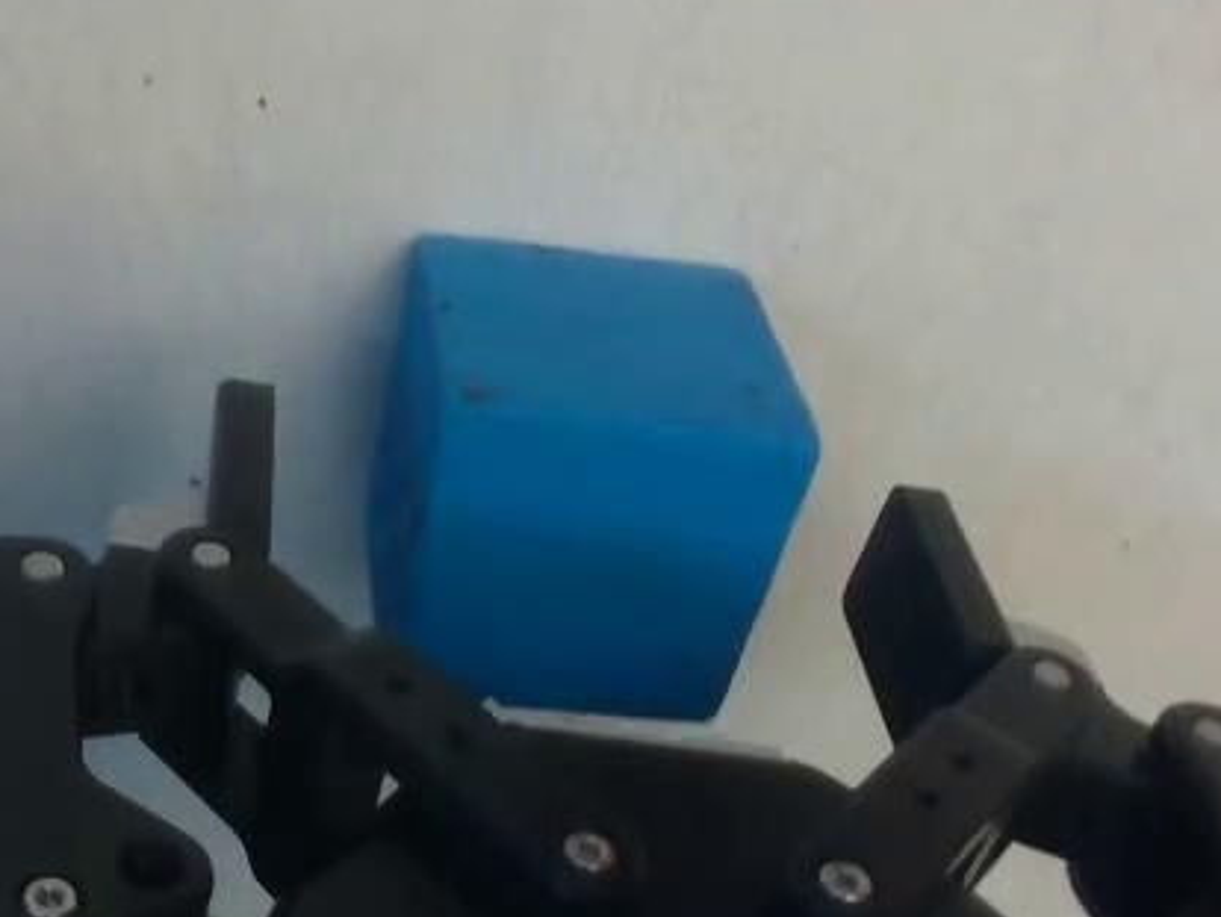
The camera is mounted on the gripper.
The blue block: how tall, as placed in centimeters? 5.2
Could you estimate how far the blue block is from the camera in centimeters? 23.4
